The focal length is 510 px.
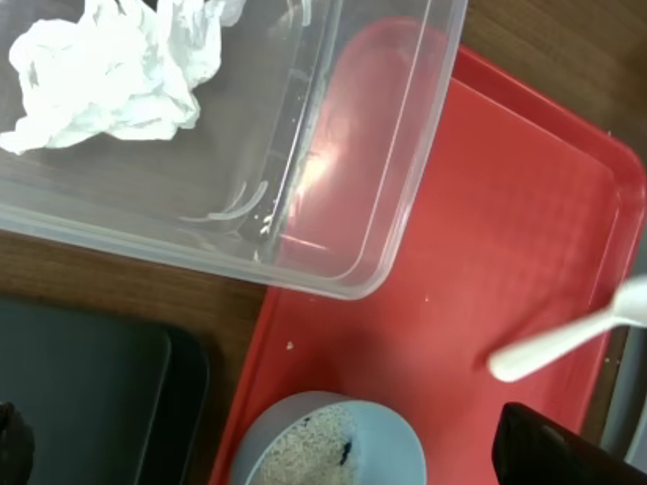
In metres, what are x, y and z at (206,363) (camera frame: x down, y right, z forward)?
(0.066, -0.064, 0.271)

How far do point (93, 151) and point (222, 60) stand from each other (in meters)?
0.08

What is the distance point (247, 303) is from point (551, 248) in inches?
9.78

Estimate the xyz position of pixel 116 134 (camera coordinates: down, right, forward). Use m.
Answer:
(-0.049, -0.094, 0.223)

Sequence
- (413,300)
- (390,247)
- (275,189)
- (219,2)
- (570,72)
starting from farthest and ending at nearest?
(570,72) > (413,300) > (275,189) > (219,2) > (390,247)

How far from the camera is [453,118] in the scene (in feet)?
1.14

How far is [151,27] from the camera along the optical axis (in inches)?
8.12

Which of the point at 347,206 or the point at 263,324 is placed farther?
the point at 263,324

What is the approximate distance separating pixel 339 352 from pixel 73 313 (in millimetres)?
161

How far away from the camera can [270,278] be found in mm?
185

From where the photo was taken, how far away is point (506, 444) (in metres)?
0.10

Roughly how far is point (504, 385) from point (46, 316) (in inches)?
12.79

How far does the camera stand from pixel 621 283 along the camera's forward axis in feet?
1.43

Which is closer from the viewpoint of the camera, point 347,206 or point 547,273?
point 347,206

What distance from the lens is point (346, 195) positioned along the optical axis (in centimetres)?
22.7

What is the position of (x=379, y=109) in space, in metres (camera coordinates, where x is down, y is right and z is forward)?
(-0.058, 0.024, 0.229)

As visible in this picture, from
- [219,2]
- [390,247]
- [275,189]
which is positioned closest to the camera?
[390,247]

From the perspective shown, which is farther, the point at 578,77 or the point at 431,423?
the point at 578,77

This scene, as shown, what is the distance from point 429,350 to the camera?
0.36m

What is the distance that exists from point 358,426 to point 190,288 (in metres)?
0.14

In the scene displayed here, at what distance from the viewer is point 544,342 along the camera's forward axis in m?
0.41

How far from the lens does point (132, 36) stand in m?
0.20

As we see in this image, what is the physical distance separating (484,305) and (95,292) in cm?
26.6
